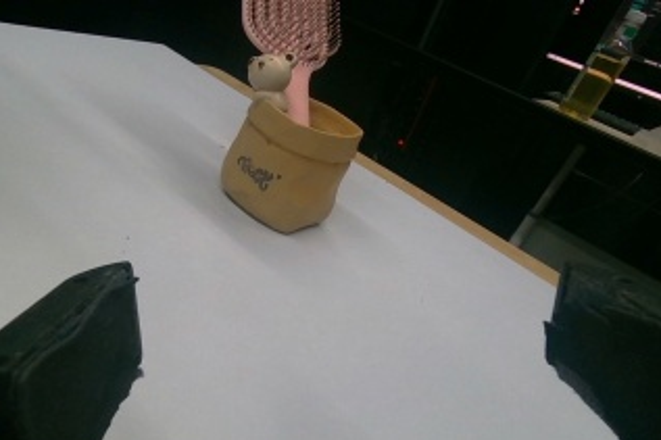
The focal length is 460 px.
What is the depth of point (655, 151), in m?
1.021
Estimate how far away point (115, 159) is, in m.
0.323
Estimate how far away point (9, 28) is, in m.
0.482
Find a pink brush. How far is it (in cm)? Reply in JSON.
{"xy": [292, 26], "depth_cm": 32.5}
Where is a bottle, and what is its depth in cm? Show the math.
Pixel: (609, 59)
Edge pixels: (591, 55), (619, 73)
Size in the image = √((619 - 591)² + (73 - 55)²) = 33 px
Real size ≈ 7.8 cm
Depth = focal length · real size / size in the image = 460 · 7.8 / 33 = 108.7 cm
